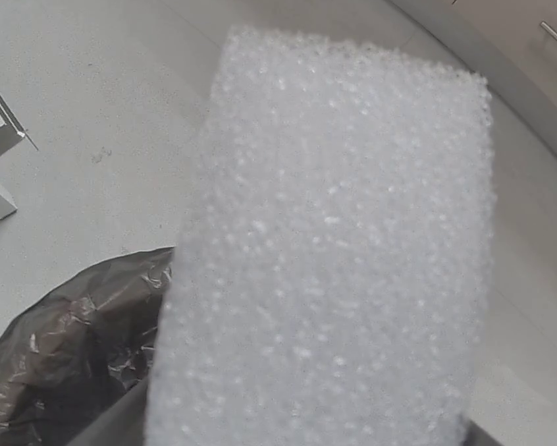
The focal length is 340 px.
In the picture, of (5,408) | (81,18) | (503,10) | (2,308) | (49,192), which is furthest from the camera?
(503,10)

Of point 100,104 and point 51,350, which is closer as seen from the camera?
point 51,350

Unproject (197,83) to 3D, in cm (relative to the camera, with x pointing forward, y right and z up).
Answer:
(47.0, -12.2, 20.4)

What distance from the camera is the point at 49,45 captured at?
41.3 cm

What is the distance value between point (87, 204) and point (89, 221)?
0.069 ft

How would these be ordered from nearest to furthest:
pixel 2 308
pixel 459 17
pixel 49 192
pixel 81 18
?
1. pixel 2 308
2. pixel 49 192
3. pixel 81 18
4. pixel 459 17

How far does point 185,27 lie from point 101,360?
529 millimetres

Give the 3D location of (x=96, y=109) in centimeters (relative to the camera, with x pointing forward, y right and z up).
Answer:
(41.1, -25.0, 14.7)

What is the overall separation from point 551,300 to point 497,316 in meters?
0.17

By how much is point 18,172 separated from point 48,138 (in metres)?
0.06

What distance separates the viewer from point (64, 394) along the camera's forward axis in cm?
12.8

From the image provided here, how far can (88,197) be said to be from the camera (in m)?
0.38

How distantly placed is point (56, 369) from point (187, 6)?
591mm

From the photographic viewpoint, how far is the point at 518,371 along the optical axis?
1.587ft

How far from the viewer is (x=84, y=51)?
42.8 cm

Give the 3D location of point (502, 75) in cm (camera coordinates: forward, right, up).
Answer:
(65.2, 52.2, 32.1)

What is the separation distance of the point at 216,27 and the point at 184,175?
0.28m

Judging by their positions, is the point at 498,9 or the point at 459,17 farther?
the point at 459,17

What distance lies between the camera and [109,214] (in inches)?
15.01

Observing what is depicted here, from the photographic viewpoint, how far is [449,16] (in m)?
0.62

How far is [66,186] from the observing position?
1.223 ft

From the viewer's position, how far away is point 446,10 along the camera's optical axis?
2.017 feet

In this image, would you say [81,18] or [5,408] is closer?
[5,408]
